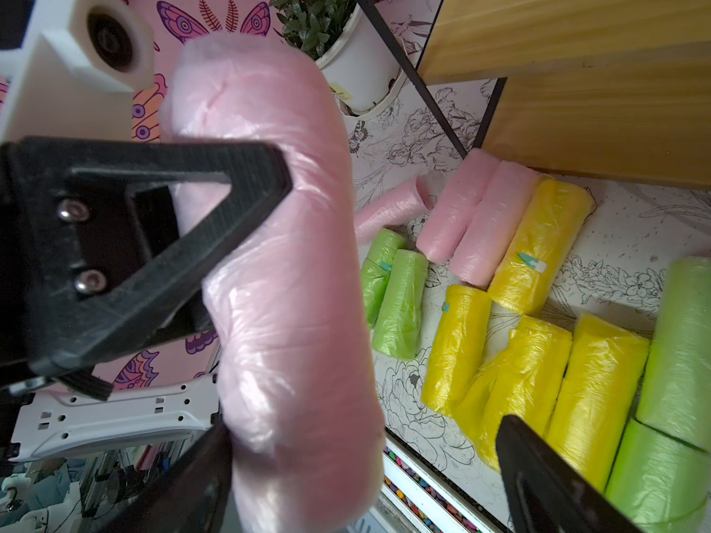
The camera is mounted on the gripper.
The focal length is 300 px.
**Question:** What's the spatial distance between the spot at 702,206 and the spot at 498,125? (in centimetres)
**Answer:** 22.5

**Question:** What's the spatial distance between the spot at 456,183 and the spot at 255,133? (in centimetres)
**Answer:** 33.8

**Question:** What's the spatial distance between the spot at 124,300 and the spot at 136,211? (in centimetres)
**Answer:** 3.4

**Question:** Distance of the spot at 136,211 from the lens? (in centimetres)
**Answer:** 11.0

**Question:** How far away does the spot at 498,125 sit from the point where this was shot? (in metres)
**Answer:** 0.402

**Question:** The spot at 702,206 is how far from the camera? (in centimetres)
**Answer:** 26.6

